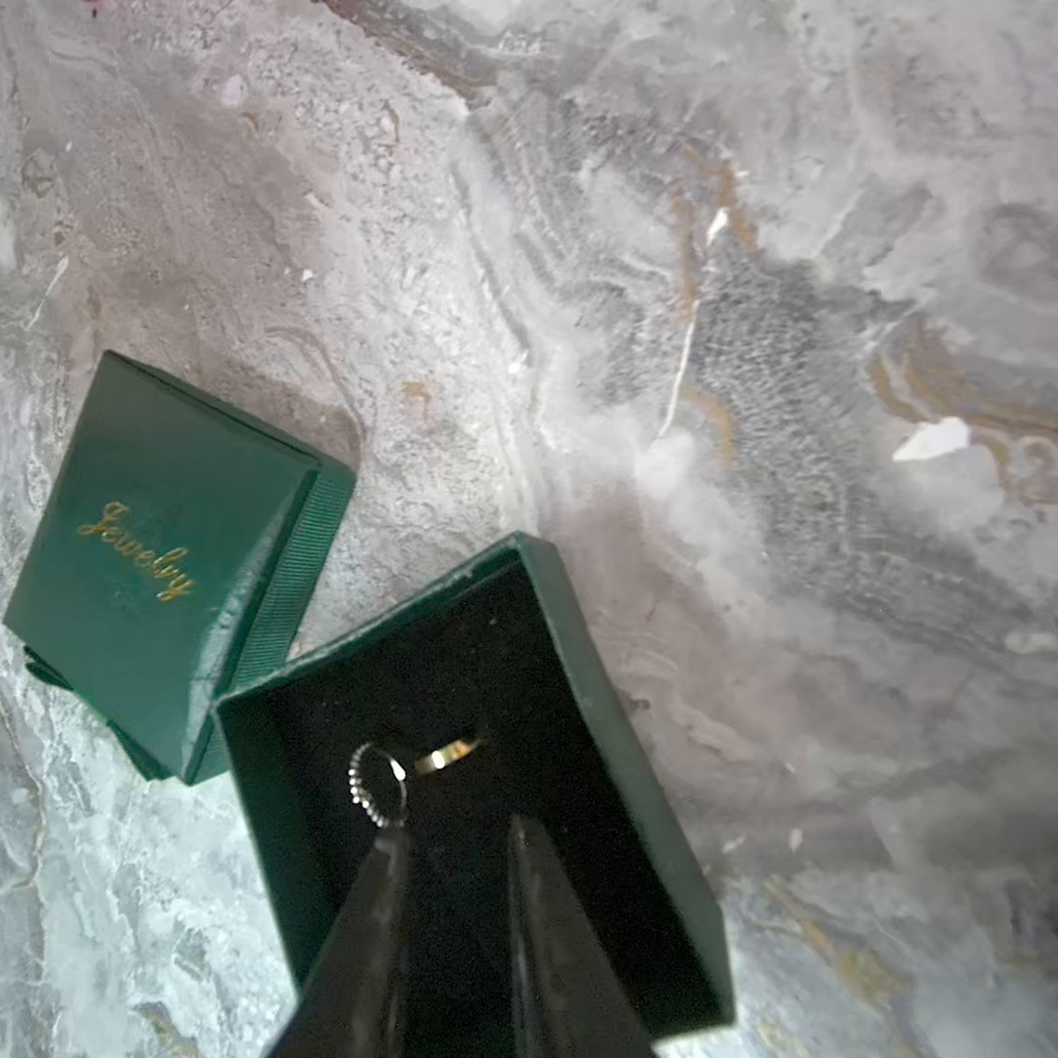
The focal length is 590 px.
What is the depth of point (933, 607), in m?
0.115
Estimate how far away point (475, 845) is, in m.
0.124
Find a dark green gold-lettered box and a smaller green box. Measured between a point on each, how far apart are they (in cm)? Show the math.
Dark green gold-lettered box: at (191, 516), depth ≈ 15.3 cm
Smaller green box: at (479, 663), depth ≈ 12.7 cm
Offset in the image plane ≈ 7.9 cm
Depth offset = 15.3 - 12.7 = 2.6 cm
Total distance = sqrt(offset in the image plane^2 + depth offset^2) = sqrt(7.9^2 + 2.6^2) = 8.3 cm
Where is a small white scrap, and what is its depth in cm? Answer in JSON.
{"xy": [937, 438], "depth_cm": 11.7}
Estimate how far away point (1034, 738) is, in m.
0.108
